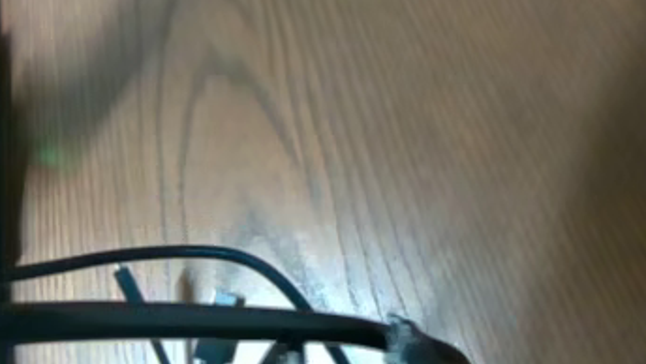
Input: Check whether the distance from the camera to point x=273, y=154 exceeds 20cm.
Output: Yes.
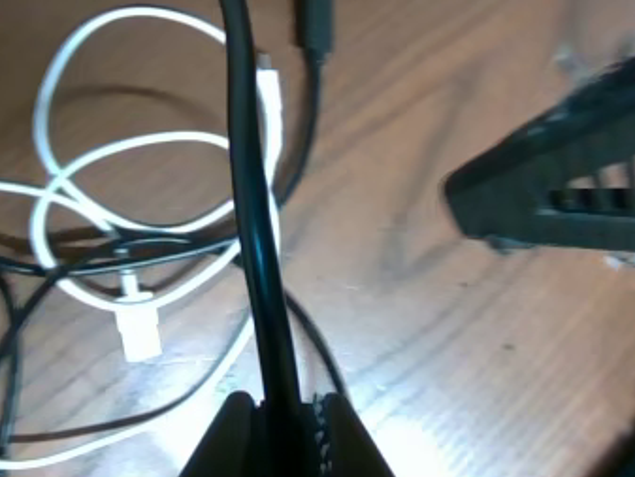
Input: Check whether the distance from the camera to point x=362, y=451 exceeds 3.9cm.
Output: Yes.
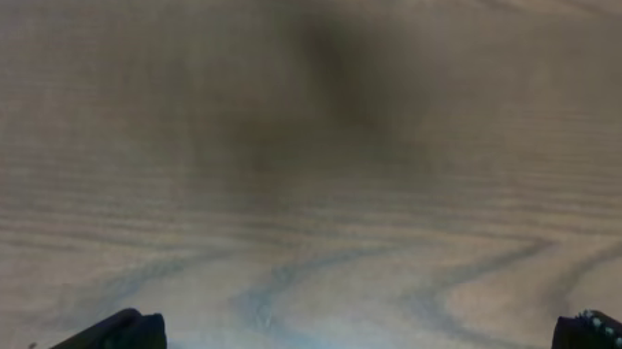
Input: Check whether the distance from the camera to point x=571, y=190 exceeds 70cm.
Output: No.
